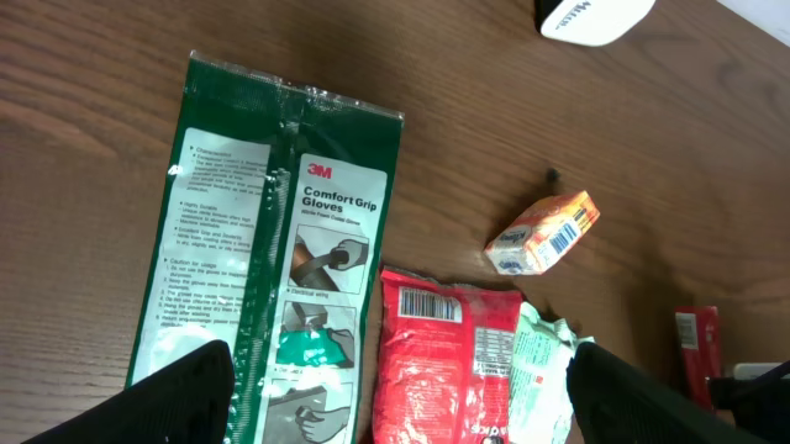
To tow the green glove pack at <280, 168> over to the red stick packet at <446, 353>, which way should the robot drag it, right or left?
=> Right.
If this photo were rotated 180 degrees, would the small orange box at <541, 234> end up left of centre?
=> Yes.
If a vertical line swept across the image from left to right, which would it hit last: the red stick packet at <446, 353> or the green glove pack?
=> The red stick packet.
